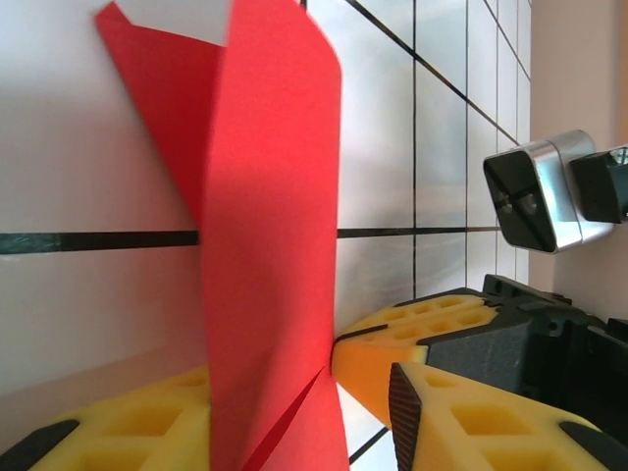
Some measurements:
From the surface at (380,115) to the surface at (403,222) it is 58 millimetres.
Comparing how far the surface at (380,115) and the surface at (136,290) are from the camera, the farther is the surface at (380,115).
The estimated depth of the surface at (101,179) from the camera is 86 millimetres.
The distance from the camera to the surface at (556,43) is 576 millimetres.
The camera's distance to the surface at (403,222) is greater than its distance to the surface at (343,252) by 47 millimetres.
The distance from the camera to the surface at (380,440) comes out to 192 millimetres.
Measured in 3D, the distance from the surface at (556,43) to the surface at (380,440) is 642 millimetres.
